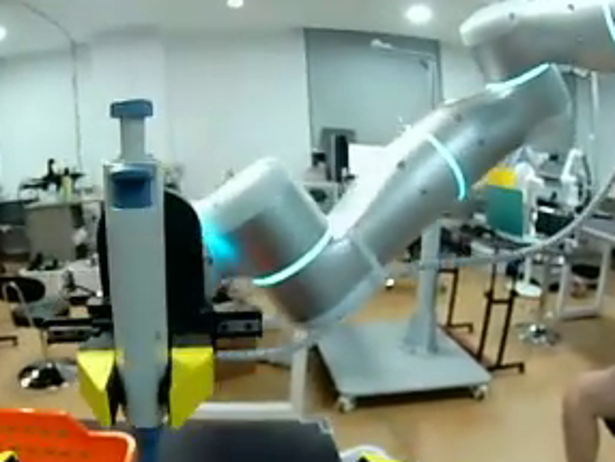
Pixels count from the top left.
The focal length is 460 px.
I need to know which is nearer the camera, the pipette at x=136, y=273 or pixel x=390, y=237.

The pipette at x=136, y=273, I think.

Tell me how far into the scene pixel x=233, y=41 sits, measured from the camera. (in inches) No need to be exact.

Somewhere near 190 in.

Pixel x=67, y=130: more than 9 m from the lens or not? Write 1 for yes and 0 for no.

0

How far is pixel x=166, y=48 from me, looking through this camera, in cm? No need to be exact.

It's roughly 464 cm from the lens.

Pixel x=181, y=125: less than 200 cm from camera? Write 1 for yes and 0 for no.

0

